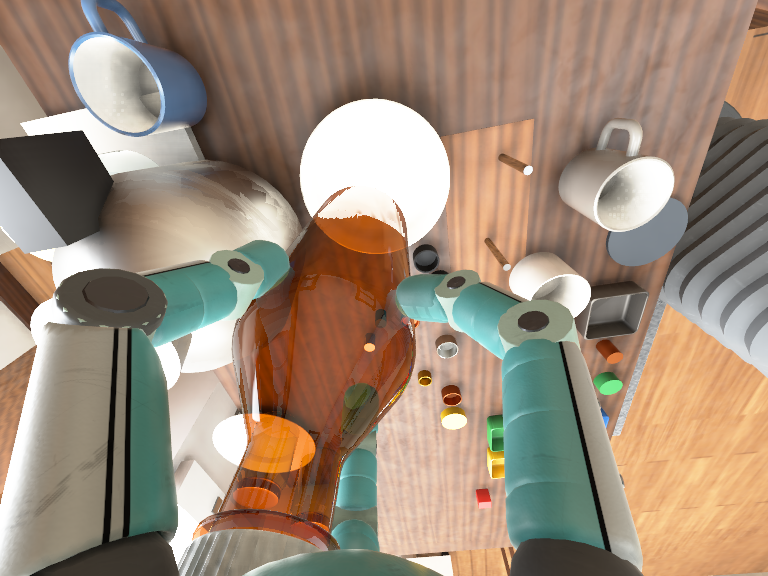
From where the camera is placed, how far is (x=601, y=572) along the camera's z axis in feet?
0.130

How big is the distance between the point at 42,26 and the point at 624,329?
2.995ft

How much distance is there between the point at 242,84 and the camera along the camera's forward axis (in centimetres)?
38.2

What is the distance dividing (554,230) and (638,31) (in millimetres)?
241

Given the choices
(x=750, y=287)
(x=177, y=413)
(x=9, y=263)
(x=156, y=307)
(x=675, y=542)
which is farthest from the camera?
(x=675, y=542)

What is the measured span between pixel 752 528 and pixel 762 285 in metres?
3.955

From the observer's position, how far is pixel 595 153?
1.296ft

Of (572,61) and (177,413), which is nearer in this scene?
(572,61)

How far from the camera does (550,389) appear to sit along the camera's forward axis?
2.41 inches

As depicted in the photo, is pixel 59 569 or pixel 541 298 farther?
pixel 541 298

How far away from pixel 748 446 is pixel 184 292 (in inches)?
130.82

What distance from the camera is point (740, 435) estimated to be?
1.993 metres

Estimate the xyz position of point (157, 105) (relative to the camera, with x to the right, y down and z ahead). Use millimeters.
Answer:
(-277, -223, 380)

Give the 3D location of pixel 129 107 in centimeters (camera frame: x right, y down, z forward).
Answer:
(-29.3, -20.8, 35.8)

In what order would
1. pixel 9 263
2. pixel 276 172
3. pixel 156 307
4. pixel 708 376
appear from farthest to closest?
pixel 708 376 > pixel 9 263 > pixel 276 172 > pixel 156 307

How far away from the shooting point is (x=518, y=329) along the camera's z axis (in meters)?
0.078

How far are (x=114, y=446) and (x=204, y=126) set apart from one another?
471 millimetres

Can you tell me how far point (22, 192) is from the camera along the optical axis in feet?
0.764

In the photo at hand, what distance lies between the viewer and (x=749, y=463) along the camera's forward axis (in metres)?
2.160

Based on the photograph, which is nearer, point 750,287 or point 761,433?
point 750,287

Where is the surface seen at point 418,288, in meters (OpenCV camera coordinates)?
(0.013, 0.000, 0.116)

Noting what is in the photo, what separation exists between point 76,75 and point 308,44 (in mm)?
231

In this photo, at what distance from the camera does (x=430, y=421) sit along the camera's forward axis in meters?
0.724
